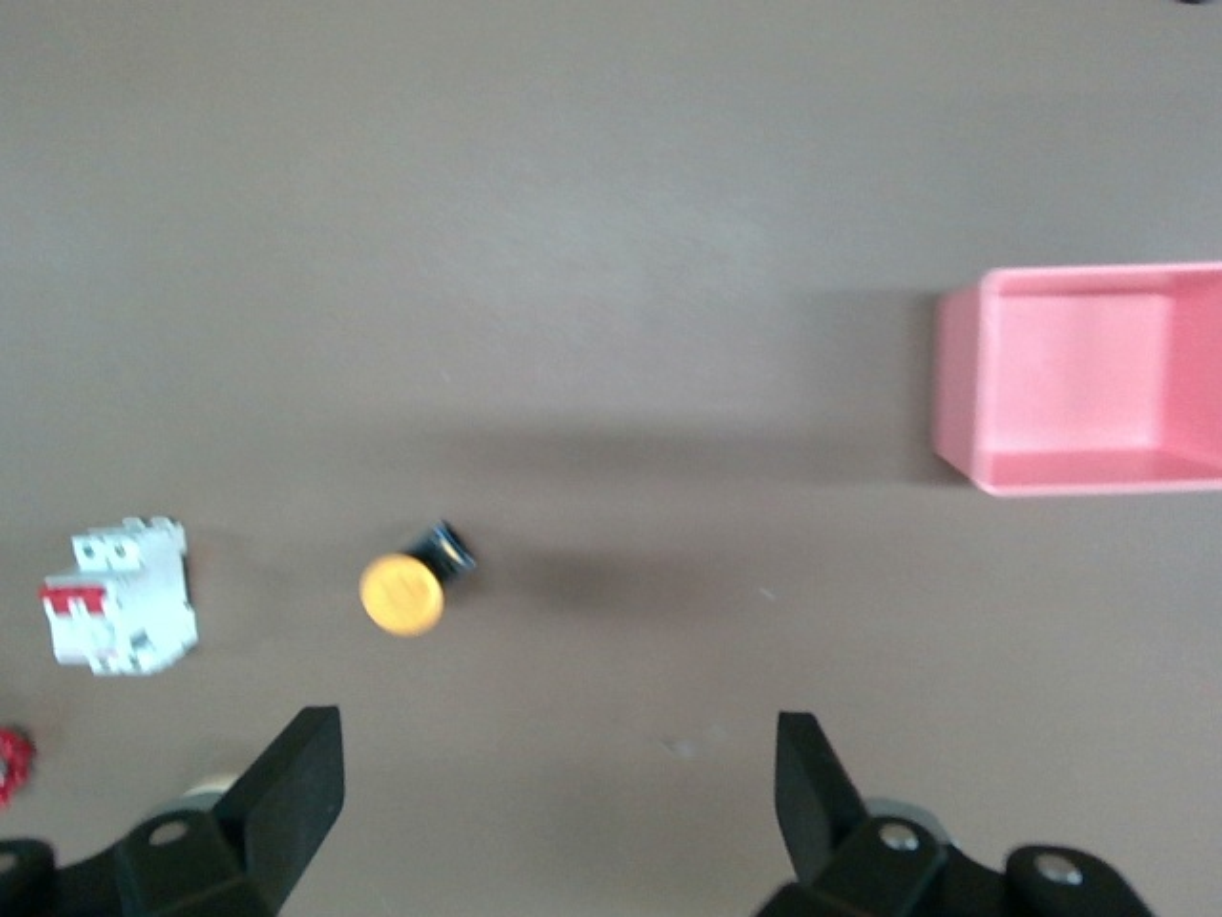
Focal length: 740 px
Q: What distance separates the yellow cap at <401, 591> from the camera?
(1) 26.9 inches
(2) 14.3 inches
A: (2)
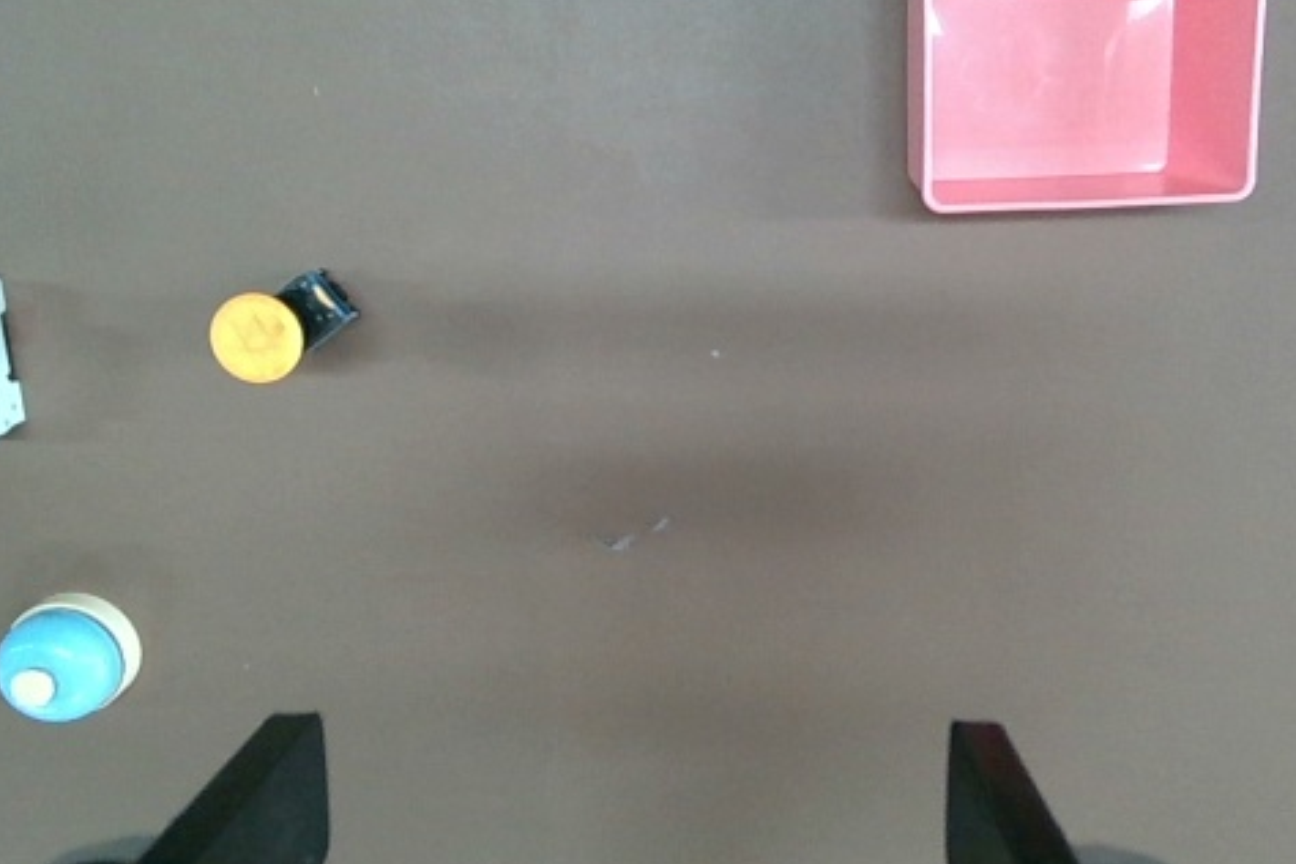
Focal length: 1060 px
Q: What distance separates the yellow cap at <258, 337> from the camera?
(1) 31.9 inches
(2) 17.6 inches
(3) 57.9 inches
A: (2)
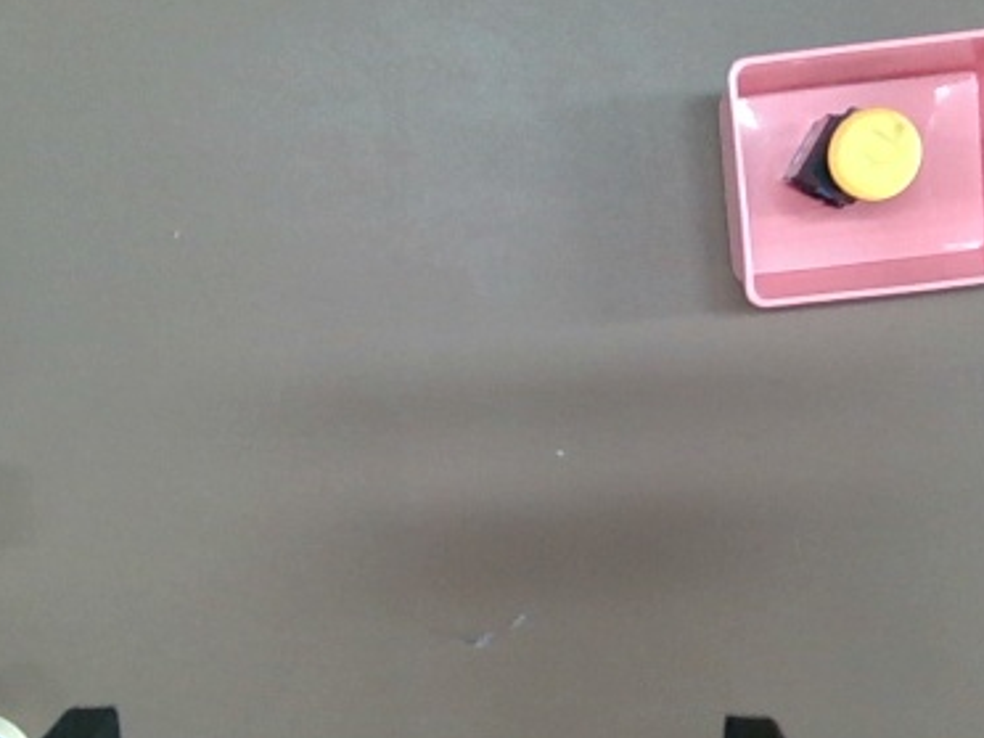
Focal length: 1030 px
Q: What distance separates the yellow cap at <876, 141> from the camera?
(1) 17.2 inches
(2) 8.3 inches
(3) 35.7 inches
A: (1)
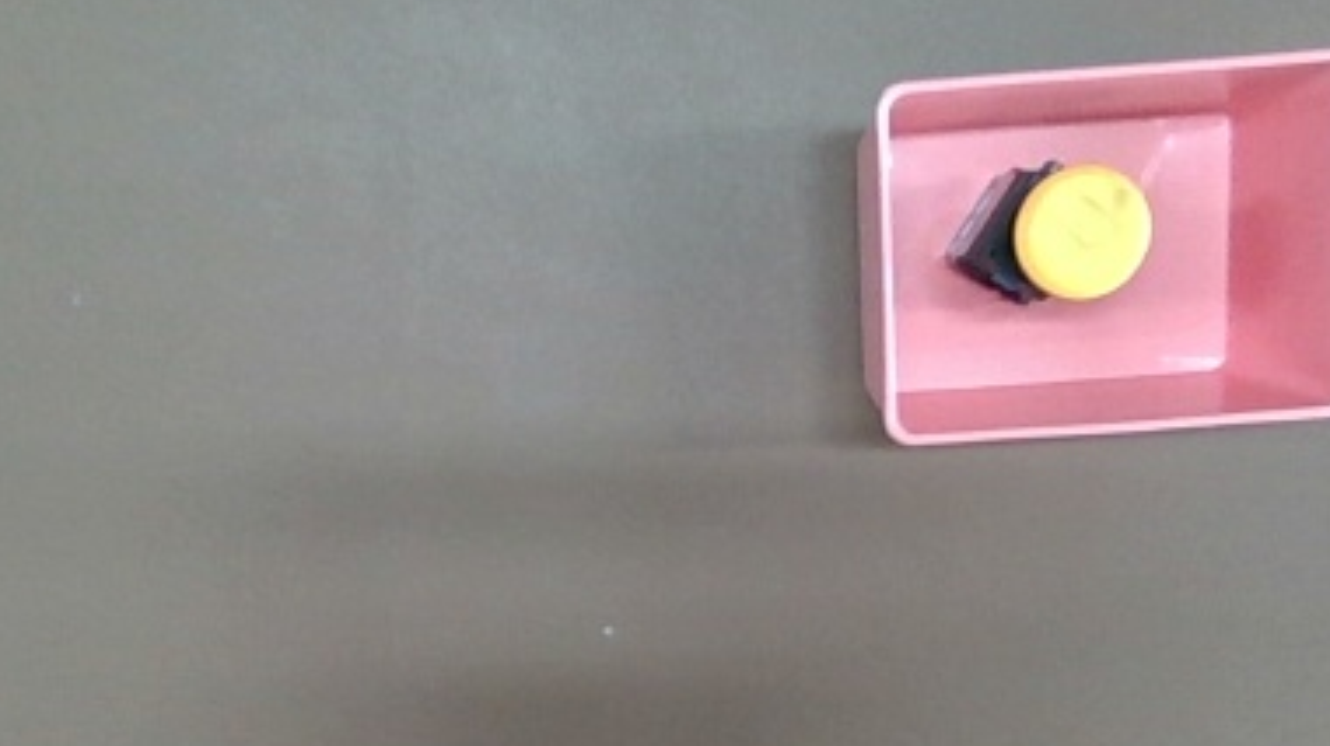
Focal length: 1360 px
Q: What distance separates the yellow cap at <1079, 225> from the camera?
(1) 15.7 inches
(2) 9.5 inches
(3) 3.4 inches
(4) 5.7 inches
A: (1)
